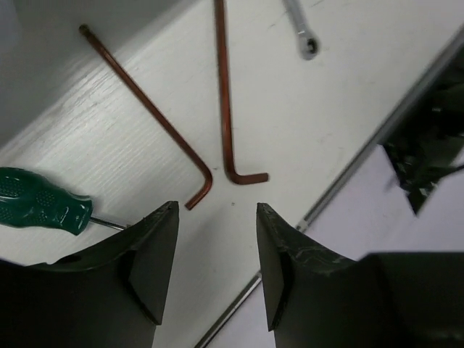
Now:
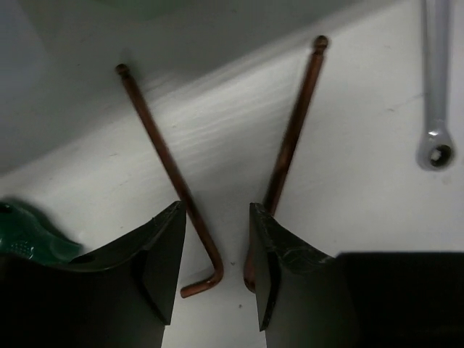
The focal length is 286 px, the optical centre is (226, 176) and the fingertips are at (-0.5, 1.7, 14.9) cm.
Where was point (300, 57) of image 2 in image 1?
out of view
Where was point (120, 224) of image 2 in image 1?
[118, 164]
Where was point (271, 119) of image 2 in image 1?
[204, 46]
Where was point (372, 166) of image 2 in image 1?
[276, 65]
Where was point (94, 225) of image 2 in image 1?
[95, 173]
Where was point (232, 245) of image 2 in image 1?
[211, 152]
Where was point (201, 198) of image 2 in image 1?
[176, 121]
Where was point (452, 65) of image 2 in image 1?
out of view
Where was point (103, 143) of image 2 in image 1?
[84, 96]
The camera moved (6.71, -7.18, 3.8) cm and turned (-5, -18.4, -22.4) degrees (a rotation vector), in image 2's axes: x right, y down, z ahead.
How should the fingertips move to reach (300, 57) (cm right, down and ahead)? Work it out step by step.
Match in image 1: out of view, so can't triangulate
Depth by eye: about 15.1 cm
Right of the camera = (x - centre x) * depth / focal length = (300 - 226) * 15.1 / 286 = 3.9 cm
Down from the camera = (y - centre y) * depth / focal length = (57 - 176) * 15.1 / 286 = -6.3 cm
Offset = (right, down, depth) - fingertips = (3.9, -6.3, 15.1) - (-0.5, 1.7, 14.9) = (4.4, -8.0, 0.2) cm
Between the fingers? no
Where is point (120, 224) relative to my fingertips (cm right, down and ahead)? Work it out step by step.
Match in image 1: (118, 164)
Lens distortion: small
Without the rotation = (118, 164) rotated by (5, 18.4, 22.4) degrees = (228, 120)
Parallax in x = 228 - 120 = 108 px
Pixels from centre = 228 - 226 = 2 px
Depth = (focal length * move right - pixels from centre * move ahead) / parallax = (286 * 6.71 - 2 * 3.8) / 108 = (1919.06 - 7.6) / 108 = 1911.46 / 108 = 17.7 cm
Right of the camera = (x - centre x) * depth / focal length = (120 - 226) * 17.7 / 286 = -6.6 cm
Down from the camera = (y - centre y) * depth / focal length = (224 - 176) * 17.7 / 286 = 3.0 cm
Offset = (right, down, depth) - fingertips = (-6.6, 3.0, 17.7) - (-0.5, 1.7, 14.9) = (-6.1, 1.3, 2.8) cm
Between the fingers? no
